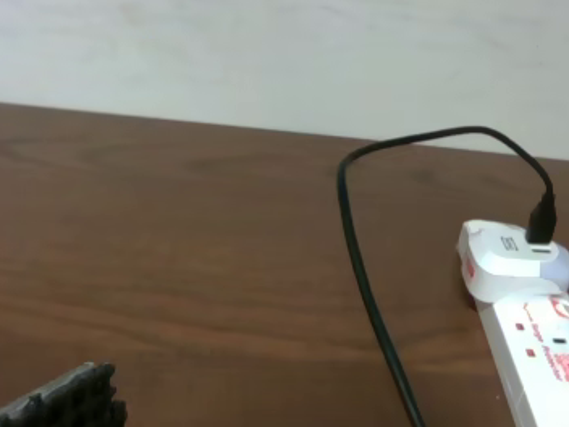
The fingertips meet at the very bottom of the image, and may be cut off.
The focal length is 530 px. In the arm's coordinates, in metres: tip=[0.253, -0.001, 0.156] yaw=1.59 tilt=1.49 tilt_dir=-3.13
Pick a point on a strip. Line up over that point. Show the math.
Strip: at (553, 366)
Spot straight below the gripper: below the picture
Offset right in the picture: about 0.128 m
Offset up in the picture: about 0.162 m
Picture right, in the arm's axes = (cos(yaw), sin(yaw)) = (cos(1.59), sin(1.59)) = (-0.019, 1.000)
Picture up, in the arm's axes = (-sin(yaw), cos(yaw)) = (-1.000, -0.019)
Move = offset right * picture right + offset up * picture up = 0.128 * (-0.019, 1.000) + 0.162 * (-1.000, -0.019) = (-0.164, 0.125) m
Goal = tip + move = (0.253, -0.001) + (-0.164, 0.125) = (0.089, 0.124) m
Length of the move = sqrt((-0.164)^2 + 0.125^2) = 0.206 m
Lined up before the move (within 0.02 m)? 0.206 >= 0.02, so no
